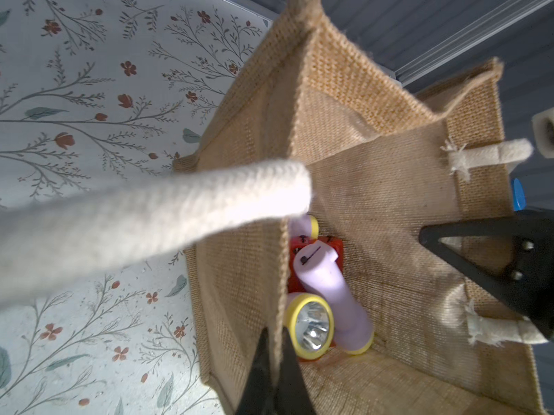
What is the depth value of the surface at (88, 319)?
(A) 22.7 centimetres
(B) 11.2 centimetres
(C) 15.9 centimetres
A
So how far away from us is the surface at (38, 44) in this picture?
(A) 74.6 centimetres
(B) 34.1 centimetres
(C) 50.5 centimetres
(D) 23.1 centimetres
D
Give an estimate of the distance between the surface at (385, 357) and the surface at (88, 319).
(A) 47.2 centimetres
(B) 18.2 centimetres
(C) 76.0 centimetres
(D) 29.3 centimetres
D
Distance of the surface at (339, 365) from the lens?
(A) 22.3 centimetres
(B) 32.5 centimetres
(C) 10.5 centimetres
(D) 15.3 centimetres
A
